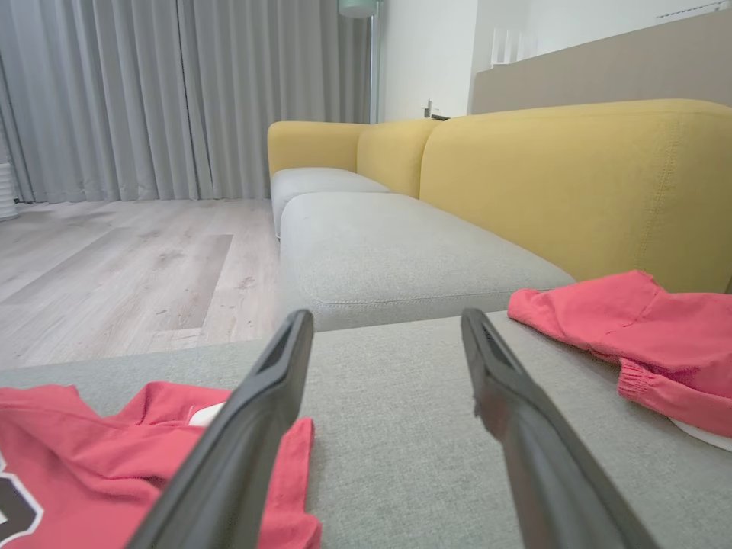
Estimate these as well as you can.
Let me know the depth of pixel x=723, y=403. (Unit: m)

From where the picture was taken, pixel x=723, y=403 is about 0.222 metres away.

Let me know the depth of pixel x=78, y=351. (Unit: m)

From where the picture was taken, pixel x=78, y=351 is about 1.023 metres away.

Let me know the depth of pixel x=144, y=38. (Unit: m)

From where the picture was taken, pixel x=144, y=38 is about 2.929 metres away.

